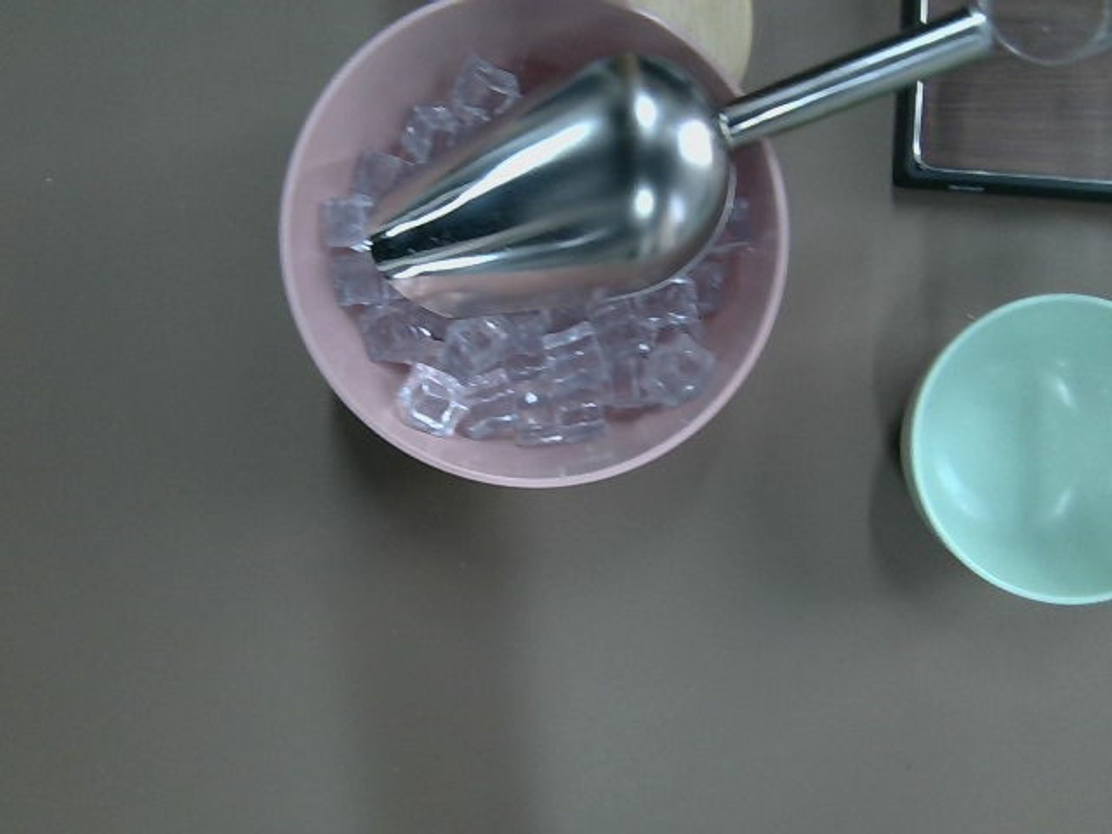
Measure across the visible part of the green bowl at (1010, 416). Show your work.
Actual size ~ 12.4 cm
Edge pixels: (1006, 304), (1006, 589)
Size in the image = 589 - 304 = 285 px
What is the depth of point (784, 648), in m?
0.400
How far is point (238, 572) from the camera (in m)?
0.406
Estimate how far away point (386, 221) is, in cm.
32.6
